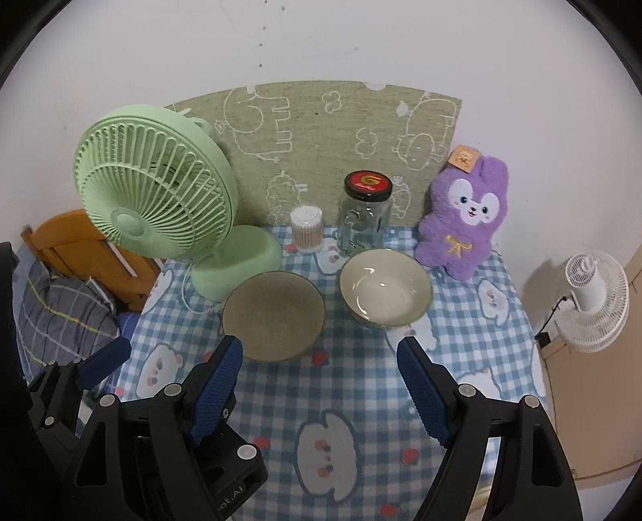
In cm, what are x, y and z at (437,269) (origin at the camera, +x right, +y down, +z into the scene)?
(21.0, -0.9, 40.4)

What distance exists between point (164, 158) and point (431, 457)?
16.84 inches

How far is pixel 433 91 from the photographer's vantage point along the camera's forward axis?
0.262 metres

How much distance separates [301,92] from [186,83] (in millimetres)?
187

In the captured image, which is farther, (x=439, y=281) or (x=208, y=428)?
(x=439, y=281)

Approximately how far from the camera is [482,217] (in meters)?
0.319

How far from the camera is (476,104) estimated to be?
0.854 feet

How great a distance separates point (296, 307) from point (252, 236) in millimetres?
190

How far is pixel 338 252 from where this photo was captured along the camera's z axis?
44.1 cm

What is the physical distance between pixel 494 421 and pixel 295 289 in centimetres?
28.4

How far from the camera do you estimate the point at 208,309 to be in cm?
37.2

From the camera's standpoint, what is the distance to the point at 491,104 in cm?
25.2

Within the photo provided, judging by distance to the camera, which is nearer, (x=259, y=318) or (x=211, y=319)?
(x=259, y=318)

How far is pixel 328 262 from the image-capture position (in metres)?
0.429

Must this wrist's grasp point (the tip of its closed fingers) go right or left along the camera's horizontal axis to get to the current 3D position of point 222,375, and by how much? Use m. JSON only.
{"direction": "left", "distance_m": 0.042}

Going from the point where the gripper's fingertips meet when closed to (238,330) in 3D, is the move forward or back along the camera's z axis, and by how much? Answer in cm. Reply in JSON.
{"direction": "forward", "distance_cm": 16.4}

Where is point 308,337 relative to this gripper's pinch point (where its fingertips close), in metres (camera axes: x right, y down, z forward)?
(-0.014, 0.036, 0.154)

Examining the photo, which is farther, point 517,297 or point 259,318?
point 517,297

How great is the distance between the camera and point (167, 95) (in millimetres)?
266

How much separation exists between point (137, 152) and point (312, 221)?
28.6cm

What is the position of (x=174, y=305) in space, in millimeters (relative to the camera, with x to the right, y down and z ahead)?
(-252, 53, 376)

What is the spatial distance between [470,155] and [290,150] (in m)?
0.295

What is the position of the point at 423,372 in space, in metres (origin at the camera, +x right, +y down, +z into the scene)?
(0.041, 0.038, 0.086)

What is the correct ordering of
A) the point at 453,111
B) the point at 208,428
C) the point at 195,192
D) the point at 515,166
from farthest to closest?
the point at 515,166 > the point at 453,111 > the point at 195,192 > the point at 208,428

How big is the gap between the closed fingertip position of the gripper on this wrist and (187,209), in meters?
0.168

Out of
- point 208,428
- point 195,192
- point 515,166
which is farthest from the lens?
point 515,166

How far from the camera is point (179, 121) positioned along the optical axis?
149mm
